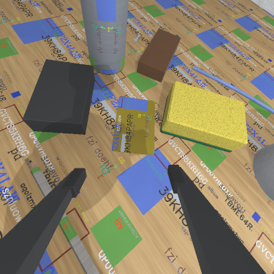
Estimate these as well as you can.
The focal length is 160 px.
> Quick one: depth of the pencil seen at (65, 225) in centimeters?
14.9 cm
> Can you tell if the box seen at (61, 98) is closer to the camera than the spot at (56, 26)?
yep
> Which one is deeper in the image, the block seen at (158, 55) or the card seen at (134, 126)?
the block
> what is distance of the spot at (256, 71) to the camera
Answer in centimeters.
30.3 cm
